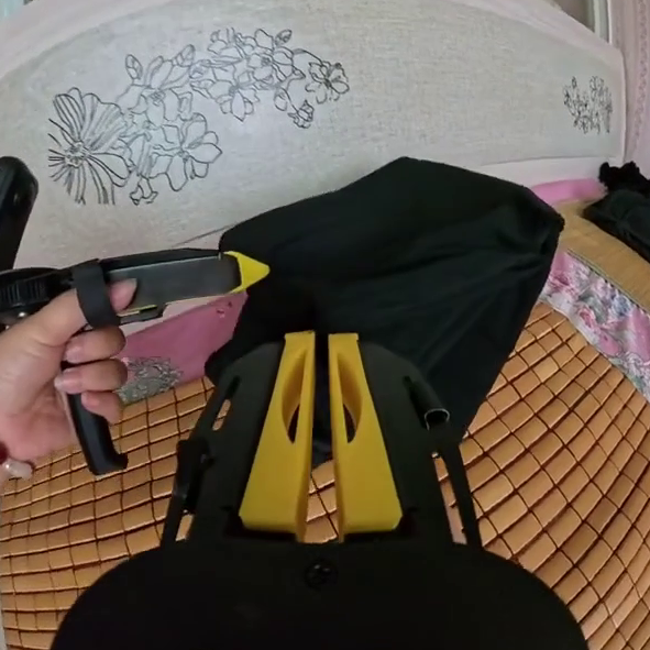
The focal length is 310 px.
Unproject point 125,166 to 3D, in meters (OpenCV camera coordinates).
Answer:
(-0.276, -0.223, 0.349)

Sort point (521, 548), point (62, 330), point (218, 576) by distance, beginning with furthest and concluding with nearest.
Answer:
point (521, 548) > point (62, 330) > point (218, 576)

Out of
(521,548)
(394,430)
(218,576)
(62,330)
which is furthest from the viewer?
(521,548)

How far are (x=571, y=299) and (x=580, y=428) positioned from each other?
9.09 inches

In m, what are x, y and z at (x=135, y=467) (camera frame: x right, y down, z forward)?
(-0.210, 0.158, 0.285)

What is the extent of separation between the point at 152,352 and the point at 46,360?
292 mm

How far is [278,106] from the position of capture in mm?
384

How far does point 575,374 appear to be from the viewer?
309mm

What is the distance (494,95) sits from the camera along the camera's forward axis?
0.475 meters

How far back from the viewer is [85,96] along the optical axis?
0.271 meters

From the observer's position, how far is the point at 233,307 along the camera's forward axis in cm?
44.0

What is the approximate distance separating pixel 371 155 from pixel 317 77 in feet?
0.493

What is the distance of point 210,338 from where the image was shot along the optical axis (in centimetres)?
41.4

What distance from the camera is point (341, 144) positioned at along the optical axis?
43.7 cm

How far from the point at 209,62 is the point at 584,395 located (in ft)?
2.103

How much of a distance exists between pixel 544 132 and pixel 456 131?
1.058 ft

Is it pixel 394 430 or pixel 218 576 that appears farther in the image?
pixel 394 430

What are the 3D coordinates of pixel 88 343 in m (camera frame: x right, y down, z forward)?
(-0.132, 0.010, 0.144)

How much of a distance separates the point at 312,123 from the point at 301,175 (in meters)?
0.081

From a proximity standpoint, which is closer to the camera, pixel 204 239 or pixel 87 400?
pixel 87 400

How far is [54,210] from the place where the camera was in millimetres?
325

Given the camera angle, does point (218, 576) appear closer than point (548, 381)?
Yes

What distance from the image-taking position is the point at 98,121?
30.0 cm
